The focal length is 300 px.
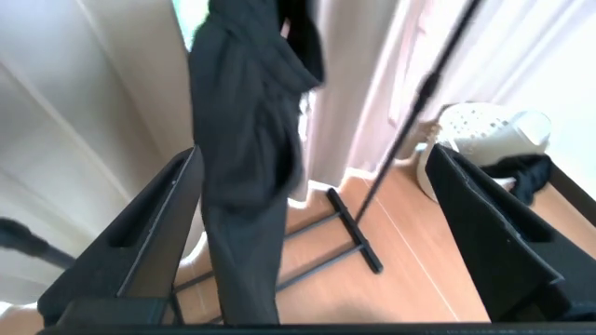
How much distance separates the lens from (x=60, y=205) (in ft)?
2.384

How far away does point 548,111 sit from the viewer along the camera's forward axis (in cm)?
136.7

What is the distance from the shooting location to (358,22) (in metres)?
0.689

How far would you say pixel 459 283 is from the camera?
1188 mm

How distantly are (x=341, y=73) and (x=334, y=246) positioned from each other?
72.7 centimetres

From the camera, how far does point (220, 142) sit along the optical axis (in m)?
0.270

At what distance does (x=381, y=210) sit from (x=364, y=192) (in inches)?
4.47

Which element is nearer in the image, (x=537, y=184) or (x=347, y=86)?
(x=347, y=86)

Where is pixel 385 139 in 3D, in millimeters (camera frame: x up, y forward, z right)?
(110, 1207, 360)

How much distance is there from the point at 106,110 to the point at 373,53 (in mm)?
617

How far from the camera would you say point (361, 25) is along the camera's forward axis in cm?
69.6

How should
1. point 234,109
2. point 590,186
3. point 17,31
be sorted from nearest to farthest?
1. point 234,109
2. point 17,31
3. point 590,186

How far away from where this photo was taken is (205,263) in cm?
120.3

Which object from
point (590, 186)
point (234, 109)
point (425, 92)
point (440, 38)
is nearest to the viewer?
point (234, 109)

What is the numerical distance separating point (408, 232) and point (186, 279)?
930mm

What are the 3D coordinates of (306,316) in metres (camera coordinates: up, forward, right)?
(-0.551, 1.104, 0.045)

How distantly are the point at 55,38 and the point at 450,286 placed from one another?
1.382 meters

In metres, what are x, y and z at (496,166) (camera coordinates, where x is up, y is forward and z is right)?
(0.002, 1.250, 0.841)

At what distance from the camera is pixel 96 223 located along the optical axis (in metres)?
0.855

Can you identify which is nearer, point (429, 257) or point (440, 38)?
point (440, 38)

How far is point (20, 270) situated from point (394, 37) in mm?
1201

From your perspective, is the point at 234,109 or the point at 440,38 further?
the point at 440,38

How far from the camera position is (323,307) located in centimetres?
112.5
